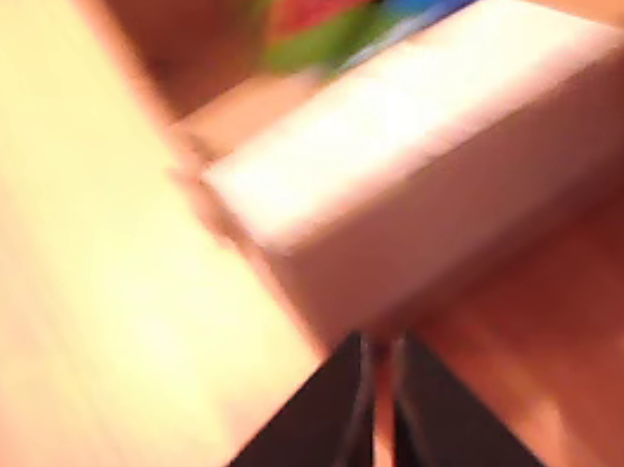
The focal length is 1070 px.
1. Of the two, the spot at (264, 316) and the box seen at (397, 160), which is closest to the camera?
box seen at (397, 160)
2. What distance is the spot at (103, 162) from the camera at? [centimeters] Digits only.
48.5
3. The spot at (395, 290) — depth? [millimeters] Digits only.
380
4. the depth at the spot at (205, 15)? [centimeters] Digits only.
51.0
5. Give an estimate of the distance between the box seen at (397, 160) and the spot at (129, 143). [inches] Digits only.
7.3
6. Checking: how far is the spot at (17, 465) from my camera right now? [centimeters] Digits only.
40.0
